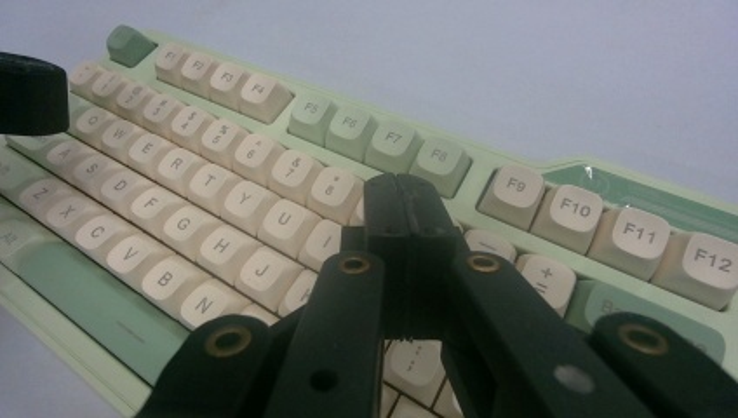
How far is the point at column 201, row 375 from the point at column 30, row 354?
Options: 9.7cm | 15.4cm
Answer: 15.4cm
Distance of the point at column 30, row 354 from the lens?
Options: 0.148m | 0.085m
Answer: 0.148m
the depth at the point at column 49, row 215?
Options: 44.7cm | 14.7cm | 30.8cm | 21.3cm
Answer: 14.7cm
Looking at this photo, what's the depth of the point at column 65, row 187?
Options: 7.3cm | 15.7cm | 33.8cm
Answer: 15.7cm
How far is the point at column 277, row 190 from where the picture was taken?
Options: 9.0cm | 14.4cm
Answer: 14.4cm
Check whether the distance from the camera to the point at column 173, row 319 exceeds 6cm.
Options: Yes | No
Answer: Yes
